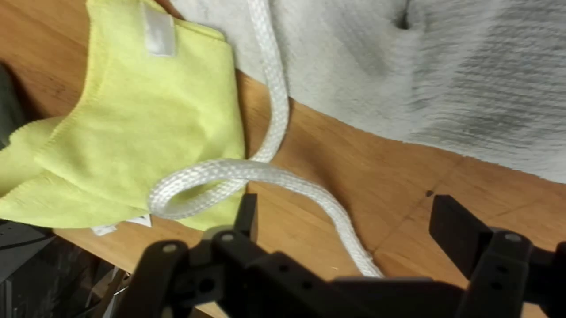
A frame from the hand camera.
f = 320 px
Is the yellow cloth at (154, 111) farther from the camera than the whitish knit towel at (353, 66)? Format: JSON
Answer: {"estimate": true}
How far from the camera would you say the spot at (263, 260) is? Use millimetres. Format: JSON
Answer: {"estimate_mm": 94}
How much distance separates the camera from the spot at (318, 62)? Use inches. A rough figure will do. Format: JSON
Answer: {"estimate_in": 9}
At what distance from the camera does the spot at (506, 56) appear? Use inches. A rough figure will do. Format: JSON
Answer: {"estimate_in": 7}
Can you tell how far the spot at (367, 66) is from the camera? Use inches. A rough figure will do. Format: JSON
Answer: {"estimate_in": 8}
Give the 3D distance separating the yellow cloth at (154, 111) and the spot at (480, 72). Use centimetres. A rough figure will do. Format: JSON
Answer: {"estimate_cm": 22}
